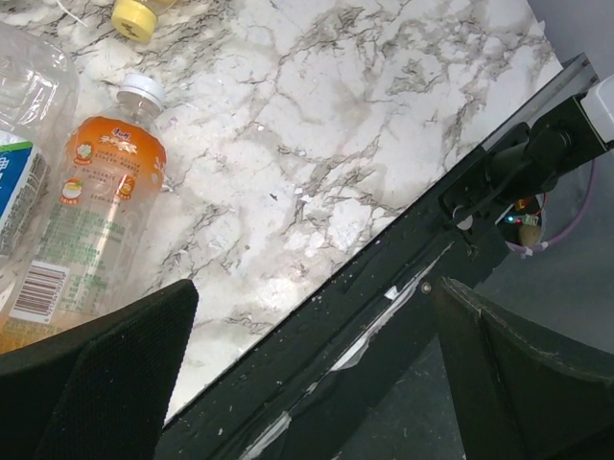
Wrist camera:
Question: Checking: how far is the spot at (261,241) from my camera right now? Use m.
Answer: about 0.377 meters

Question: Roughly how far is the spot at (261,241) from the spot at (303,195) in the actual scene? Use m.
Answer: about 0.063 meters

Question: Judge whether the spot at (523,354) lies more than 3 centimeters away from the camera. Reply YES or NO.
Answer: YES

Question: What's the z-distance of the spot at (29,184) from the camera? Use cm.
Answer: about 26.7 centimeters

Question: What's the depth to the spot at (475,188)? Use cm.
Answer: about 48.5 centimeters

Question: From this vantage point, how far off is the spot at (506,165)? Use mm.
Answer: about 466 millimeters

